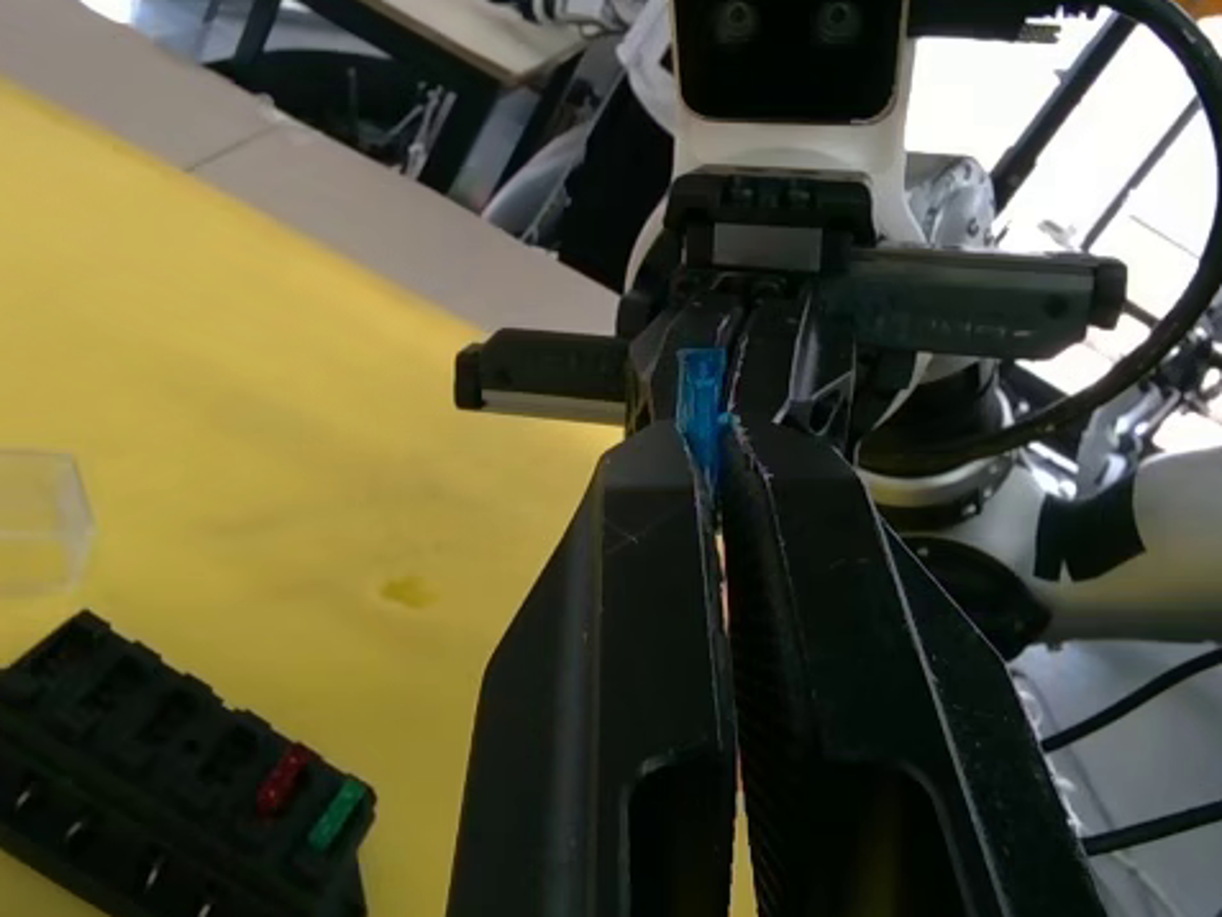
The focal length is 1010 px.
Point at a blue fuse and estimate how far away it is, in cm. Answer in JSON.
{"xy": [698, 365], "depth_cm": 10.1}
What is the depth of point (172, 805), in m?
0.212
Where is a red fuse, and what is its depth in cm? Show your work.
Position in the image: (277, 787)
Endpoints: (260, 814), (304, 748)
Span in the image = sqrt((304 - 260)**2 + (814 - 748)**2) = 79 px
Real span ~ 1.8 cm
Depth = focal length * real span / span in the image = 1010 * 1.8 / 79 = 23.0 cm
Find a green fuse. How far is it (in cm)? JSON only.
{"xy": [339, 808], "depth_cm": 22.6}
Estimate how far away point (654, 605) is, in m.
0.066
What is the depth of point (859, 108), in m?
0.194
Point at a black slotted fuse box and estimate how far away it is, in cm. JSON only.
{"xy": [96, 762], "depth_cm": 21.3}
